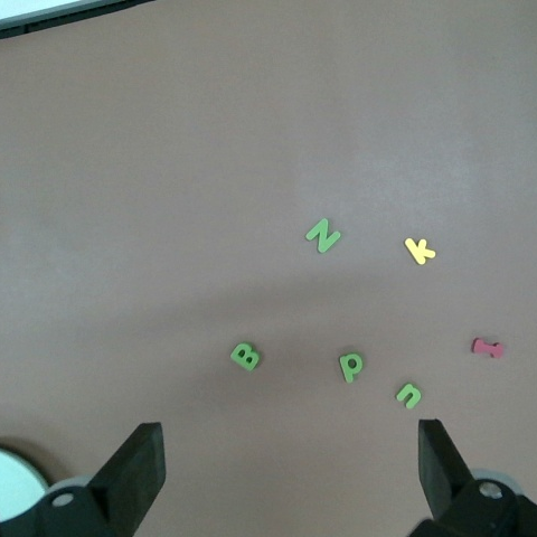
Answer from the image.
How far am I from the green letter seen at <244, 355>, measured at the fingertips? Use inches. A rough figure will do. Answer: About 14 inches.
